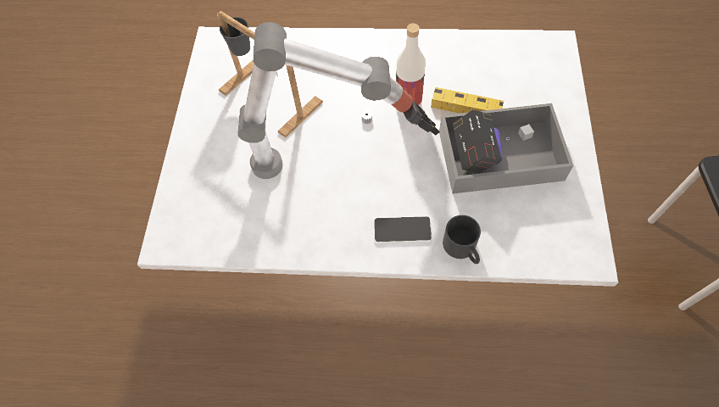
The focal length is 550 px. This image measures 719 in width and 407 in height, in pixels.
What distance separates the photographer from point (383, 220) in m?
1.415

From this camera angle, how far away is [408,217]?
1416mm

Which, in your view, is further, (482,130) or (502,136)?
(502,136)

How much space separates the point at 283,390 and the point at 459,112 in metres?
1.238

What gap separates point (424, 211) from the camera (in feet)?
4.695

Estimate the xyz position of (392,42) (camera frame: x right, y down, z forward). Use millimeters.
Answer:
(104, -497, 1709)

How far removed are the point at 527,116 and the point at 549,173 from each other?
0.192m

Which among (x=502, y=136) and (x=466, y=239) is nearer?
(x=466, y=239)

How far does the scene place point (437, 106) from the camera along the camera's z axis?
1573 mm

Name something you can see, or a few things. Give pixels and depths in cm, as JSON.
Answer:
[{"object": "bottle", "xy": [411, 66], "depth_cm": 140.0}, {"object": "box", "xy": [462, 102], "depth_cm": 154.5}, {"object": "mug", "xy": [462, 235], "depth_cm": 139.1}, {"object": "cup", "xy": [238, 42], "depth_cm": 147.5}]

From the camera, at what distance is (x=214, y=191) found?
1.485m

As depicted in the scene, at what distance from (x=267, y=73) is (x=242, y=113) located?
201 millimetres

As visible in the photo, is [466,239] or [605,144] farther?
[605,144]

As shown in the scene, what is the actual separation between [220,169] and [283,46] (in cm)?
52.4

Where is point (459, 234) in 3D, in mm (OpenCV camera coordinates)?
(253, 78, 1392)

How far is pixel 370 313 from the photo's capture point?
2216 mm

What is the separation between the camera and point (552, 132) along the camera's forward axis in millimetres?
1483

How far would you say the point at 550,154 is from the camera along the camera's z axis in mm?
1493
